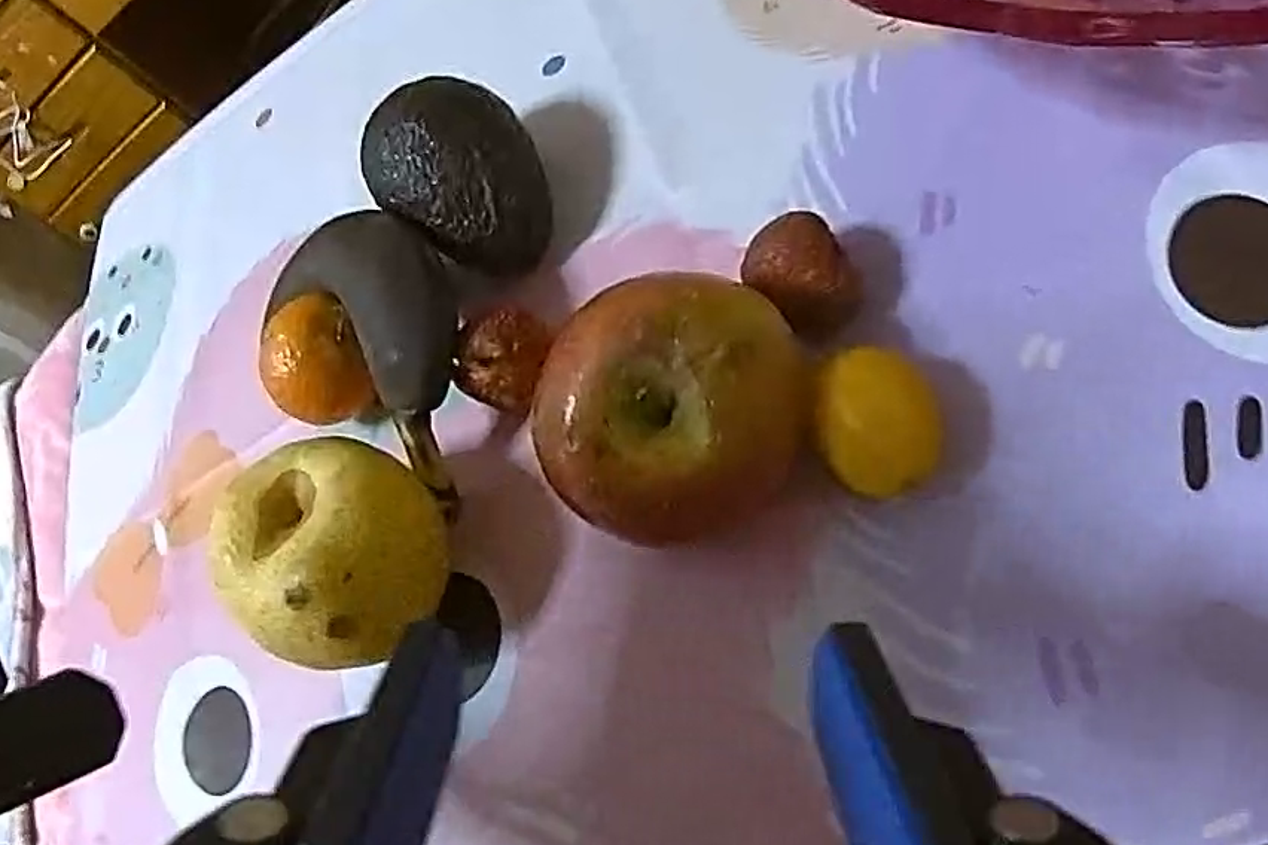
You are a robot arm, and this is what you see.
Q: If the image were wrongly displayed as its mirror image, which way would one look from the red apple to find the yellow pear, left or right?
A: Right
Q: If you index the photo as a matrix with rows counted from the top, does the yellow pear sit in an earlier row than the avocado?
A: No
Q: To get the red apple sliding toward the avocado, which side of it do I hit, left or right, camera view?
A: Right
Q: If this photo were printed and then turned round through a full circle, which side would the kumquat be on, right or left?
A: Right
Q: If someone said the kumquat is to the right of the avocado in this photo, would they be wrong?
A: No
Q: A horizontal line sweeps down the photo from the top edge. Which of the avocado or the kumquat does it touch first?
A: The avocado
